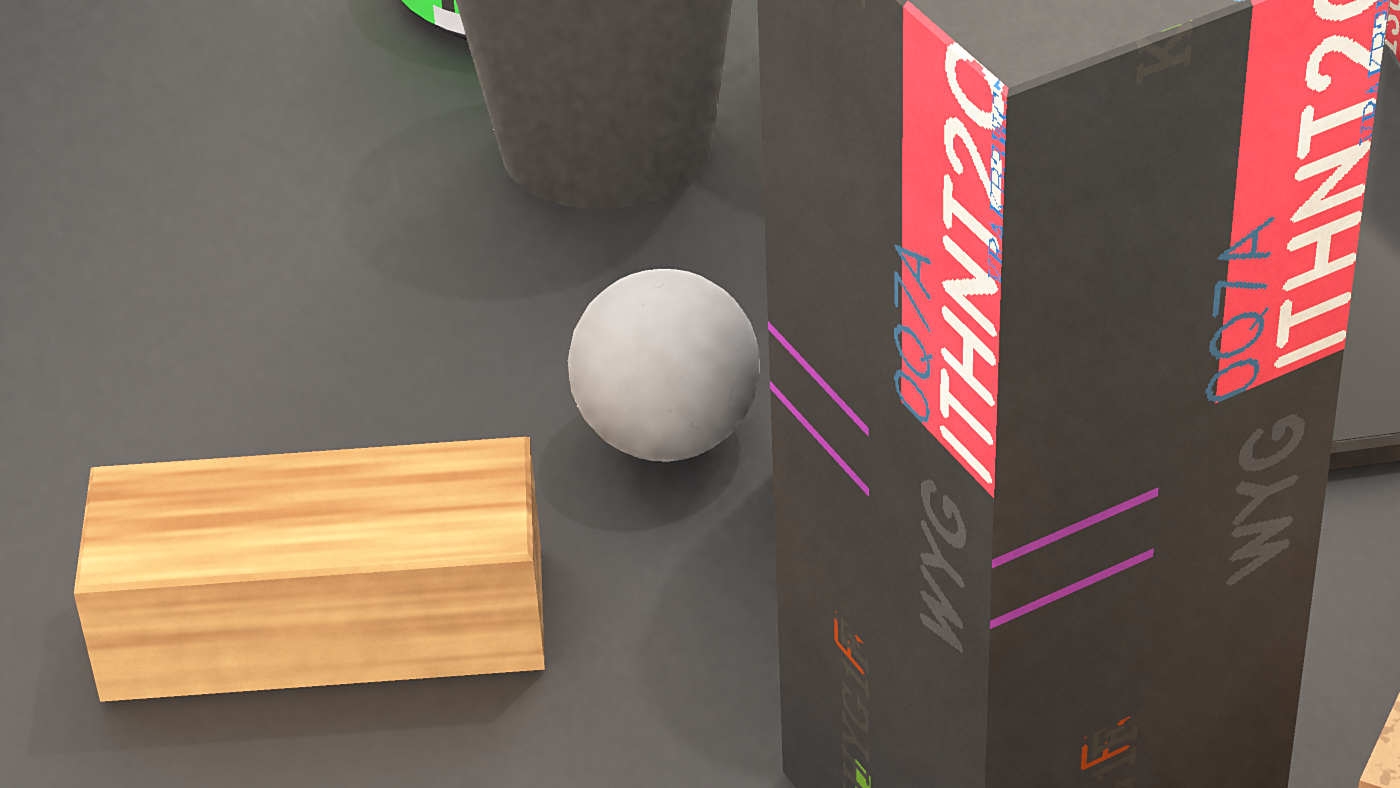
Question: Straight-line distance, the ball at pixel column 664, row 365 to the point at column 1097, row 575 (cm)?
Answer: 17.3

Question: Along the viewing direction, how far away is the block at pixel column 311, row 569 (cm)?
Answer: 61.2

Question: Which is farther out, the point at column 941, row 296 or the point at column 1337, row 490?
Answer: point at column 1337, row 490

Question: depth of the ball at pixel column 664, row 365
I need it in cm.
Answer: 65.3

